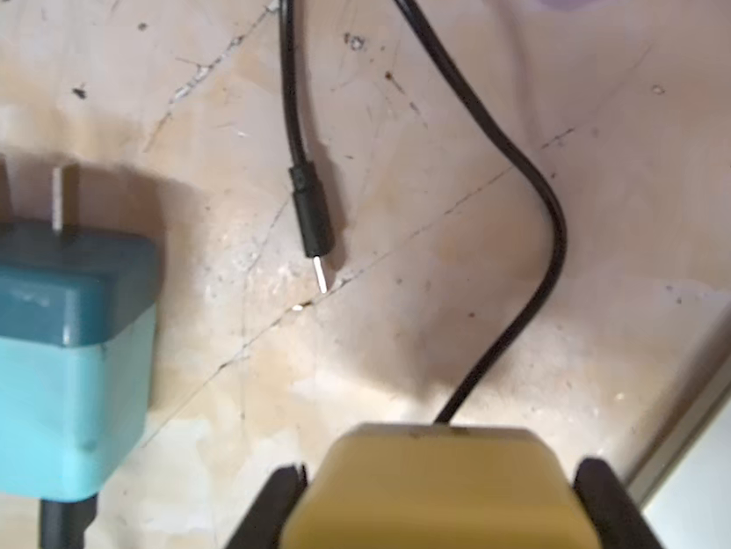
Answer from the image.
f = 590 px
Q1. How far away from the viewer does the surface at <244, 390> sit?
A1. 148 millimetres

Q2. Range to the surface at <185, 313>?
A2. 144 millimetres

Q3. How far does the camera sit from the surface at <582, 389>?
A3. 138 millimetres

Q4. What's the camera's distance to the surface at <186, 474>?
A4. 157 millimetres

